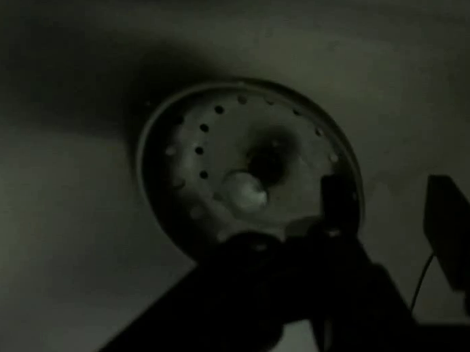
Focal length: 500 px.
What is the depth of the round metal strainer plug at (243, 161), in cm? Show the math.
Real span ≈ 7.4 cm
Endpoints: (140, 184), (346, 139)
Span in pixels = √((346 − 140)² + (184 − 139)²) = 211 px
Depth = focal length × real span / span in pixels = 500 × 7.4 / 211 = 17.5 cm
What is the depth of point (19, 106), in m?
0.159
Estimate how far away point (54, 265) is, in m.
0.184
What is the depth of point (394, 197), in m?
0.263
